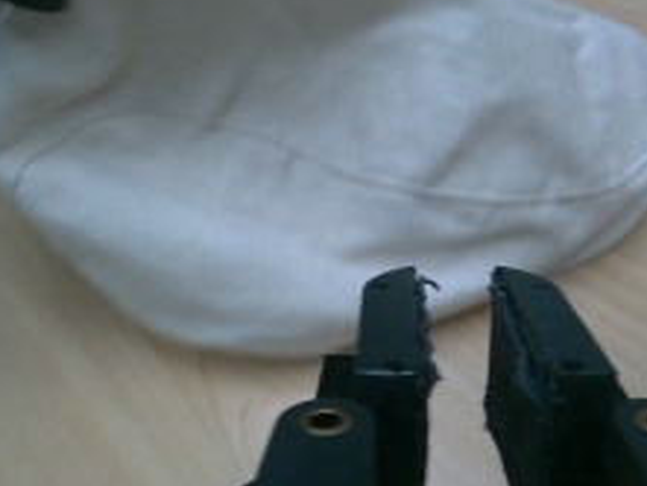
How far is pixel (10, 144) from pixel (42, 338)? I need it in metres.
0.071 metres
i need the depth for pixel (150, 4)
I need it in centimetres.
19.3 centimetres
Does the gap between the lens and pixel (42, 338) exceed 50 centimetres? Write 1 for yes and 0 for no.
0
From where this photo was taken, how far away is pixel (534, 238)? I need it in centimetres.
20.5 centimetres
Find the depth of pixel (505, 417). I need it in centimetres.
8.9 centimetres
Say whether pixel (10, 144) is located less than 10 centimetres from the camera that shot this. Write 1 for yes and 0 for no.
0
